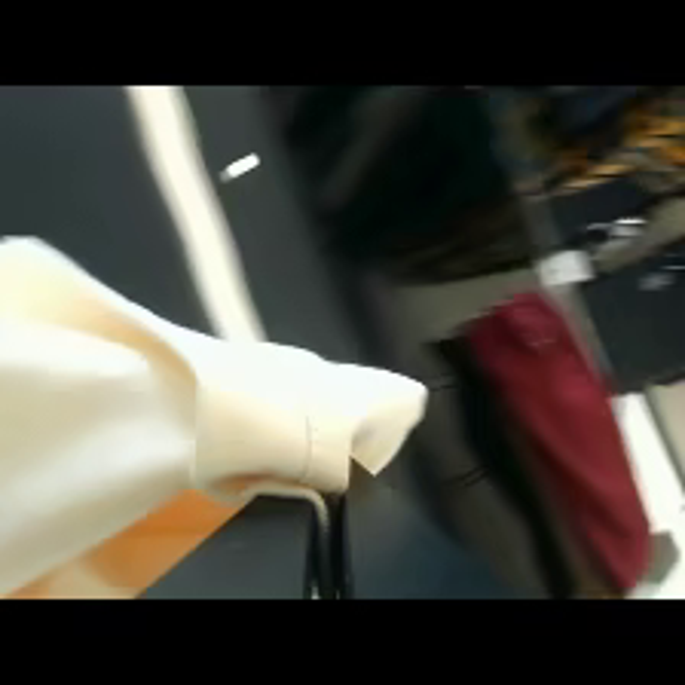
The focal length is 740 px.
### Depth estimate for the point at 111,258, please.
568 mm

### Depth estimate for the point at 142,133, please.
637 mm

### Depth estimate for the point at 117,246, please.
576 mm

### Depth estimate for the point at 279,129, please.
761 mm

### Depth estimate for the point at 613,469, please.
796 mm

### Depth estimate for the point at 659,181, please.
1131 mm

